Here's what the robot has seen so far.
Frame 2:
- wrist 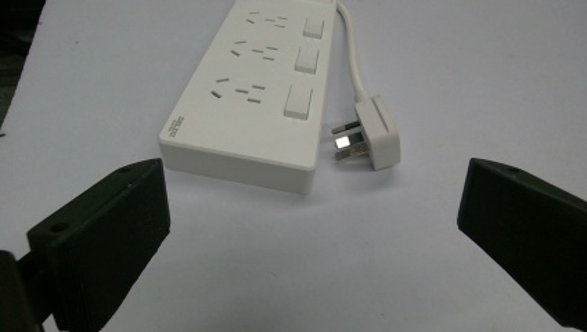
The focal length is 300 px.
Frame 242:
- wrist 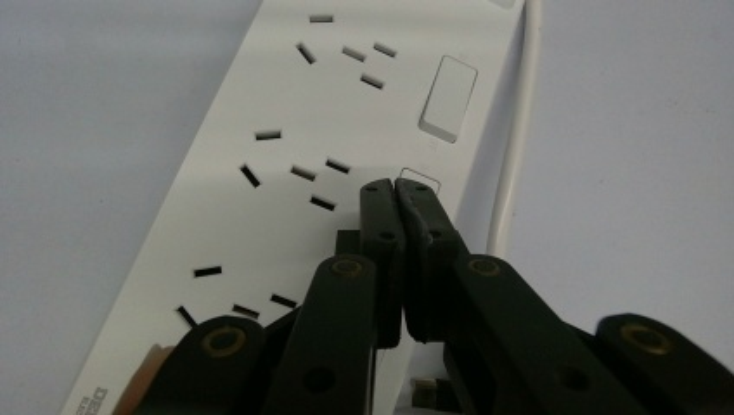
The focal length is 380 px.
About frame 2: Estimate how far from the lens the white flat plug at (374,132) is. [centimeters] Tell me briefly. It's about 16.5 cm away.
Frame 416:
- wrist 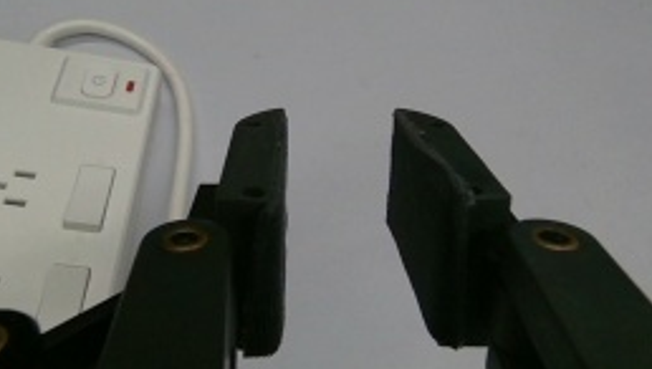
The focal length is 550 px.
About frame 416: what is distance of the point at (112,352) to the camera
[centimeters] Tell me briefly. I'd say 5.6 cm.
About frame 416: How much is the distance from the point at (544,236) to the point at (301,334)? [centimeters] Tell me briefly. About 17.0 cm apart.
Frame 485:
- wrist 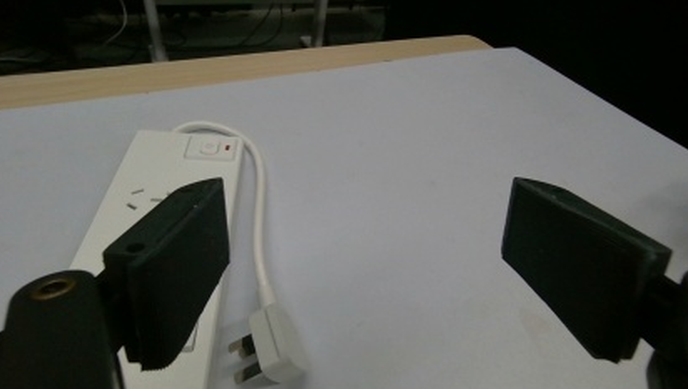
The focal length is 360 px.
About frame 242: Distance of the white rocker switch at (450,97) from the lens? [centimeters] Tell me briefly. Depth: 12.8 cm.
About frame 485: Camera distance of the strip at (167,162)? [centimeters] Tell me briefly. The strip at (167,162) sits about 27.3 cm away.
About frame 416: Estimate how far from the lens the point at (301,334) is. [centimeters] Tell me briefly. I'd say 23.3 cm.
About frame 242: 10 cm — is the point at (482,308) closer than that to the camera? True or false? True
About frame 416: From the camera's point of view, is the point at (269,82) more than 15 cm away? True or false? True
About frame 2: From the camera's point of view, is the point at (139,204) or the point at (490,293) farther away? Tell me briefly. The point at (490,293) is further.
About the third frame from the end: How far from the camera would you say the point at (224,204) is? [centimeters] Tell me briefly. 11.0 cm from the camera.
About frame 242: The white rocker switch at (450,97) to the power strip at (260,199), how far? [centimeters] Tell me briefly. Just about 7.2 cm.
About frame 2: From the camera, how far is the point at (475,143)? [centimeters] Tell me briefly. Estimated at 21.4 cm.
